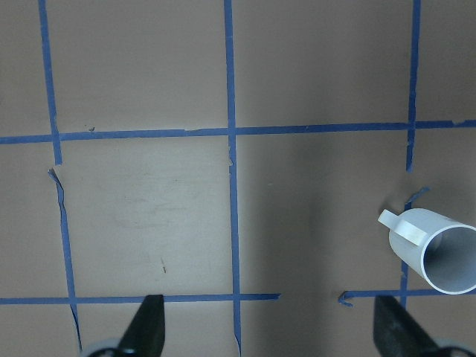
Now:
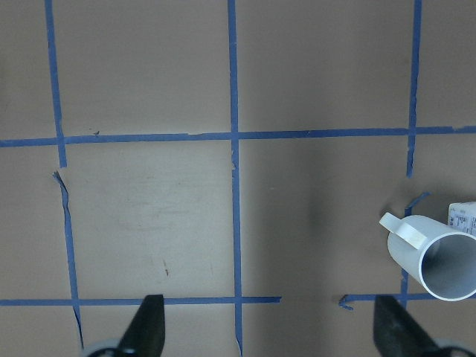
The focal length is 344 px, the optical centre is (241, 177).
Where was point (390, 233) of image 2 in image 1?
[389, 229]
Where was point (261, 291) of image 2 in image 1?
[259, 288]
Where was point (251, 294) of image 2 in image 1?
[250, 291]
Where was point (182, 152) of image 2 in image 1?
[179, 149]
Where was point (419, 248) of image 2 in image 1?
[419, 244]
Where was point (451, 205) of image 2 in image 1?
[451, 199]
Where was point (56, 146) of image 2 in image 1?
[51, 143]
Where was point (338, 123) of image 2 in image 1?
[337, 117]
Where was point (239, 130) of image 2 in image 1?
[237, 126]
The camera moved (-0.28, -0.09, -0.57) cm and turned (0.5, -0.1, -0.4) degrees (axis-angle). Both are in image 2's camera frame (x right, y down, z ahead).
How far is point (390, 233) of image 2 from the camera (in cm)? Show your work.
Match in image 1: (389, 229)
Lens distortion: small
Corrected for the turn = (389, 229) rotated by (-0.5, 0.1, 0.4) degrees = (390, 233)
Parallax in x = 390 - 390 = 0 px, too small to triangulate
Depth ~ 48.1 cm
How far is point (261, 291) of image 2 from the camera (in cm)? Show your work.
Match in image 1: (259, 288)
Lens distortion: small
Corrected for the turn = (259, 288) rotated by (-0.5, 0.1, 0.4) degrees = (259, 291)
Parallax in x = 259 - 261 = -2 px, too small to triangulate
Depth ~ 50.0 cm
